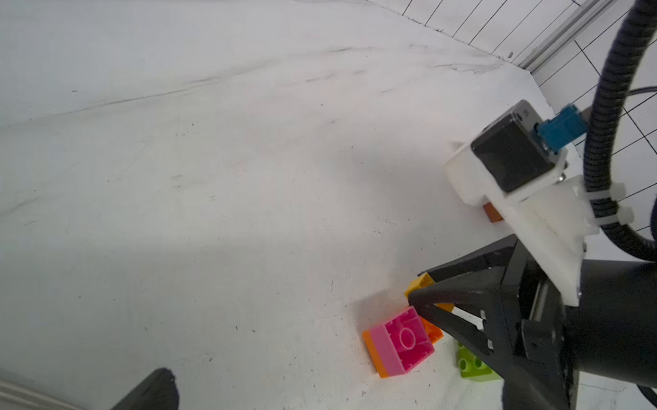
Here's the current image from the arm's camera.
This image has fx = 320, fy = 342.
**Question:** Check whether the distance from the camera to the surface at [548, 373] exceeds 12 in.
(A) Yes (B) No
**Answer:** (B) No

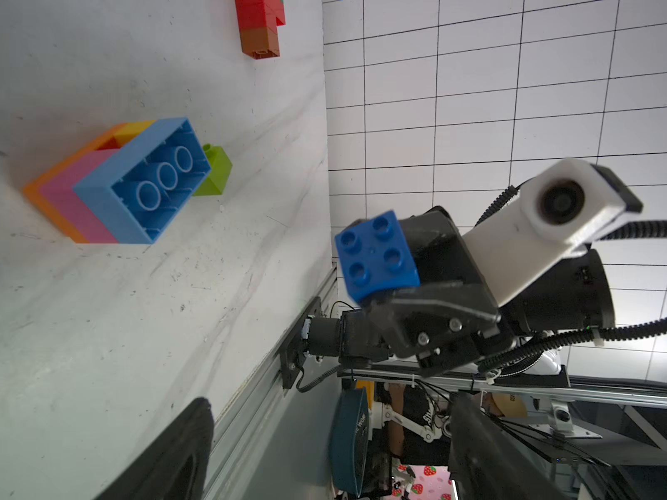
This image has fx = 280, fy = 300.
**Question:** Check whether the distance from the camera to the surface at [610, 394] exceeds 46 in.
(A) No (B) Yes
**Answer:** (A) No

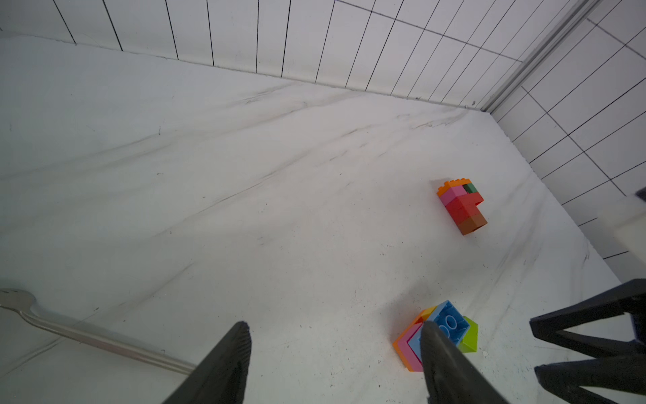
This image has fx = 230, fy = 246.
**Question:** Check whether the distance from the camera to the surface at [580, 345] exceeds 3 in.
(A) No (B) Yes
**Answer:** (B) Yes

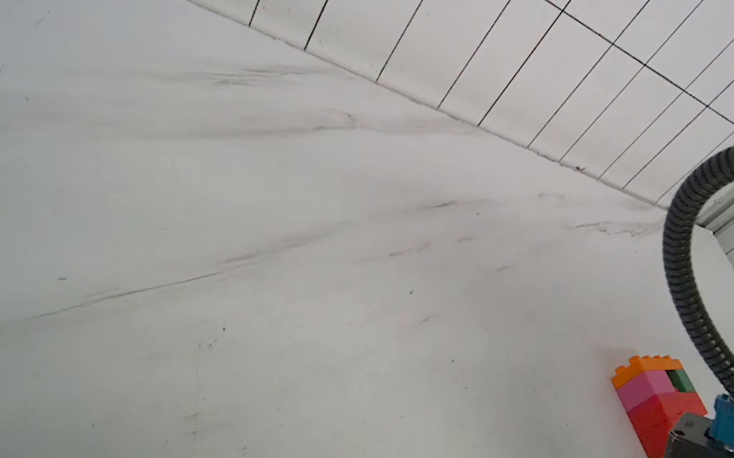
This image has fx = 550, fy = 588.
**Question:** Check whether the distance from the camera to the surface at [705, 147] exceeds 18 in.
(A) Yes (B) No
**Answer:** (A) Yes

